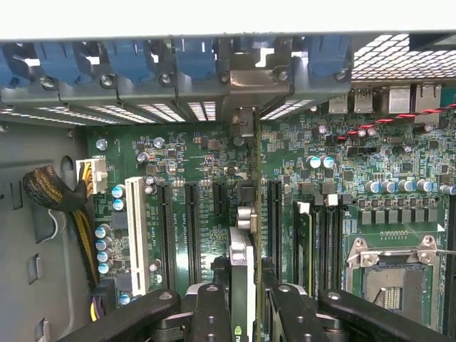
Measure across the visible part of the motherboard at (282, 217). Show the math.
Real span ~ 27.6 cm
Endpoints: (95, 214), (448, 220)
Apparent span = sqrt((448 - 95)**2 + (220 - 214)**2) = 353 px
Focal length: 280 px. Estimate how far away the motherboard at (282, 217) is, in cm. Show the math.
Depth = focal length * real span / apparent span = 280 * 27.6 / 353 = 21.9 cm
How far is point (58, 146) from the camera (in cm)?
18.1
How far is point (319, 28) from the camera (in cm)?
5.7
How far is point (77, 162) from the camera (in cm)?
18.5
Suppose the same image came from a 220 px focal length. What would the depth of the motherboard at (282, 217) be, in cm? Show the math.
Depth = focal length * real span / apparent span = 220 * 27.6 / 353 = 17.2 cm
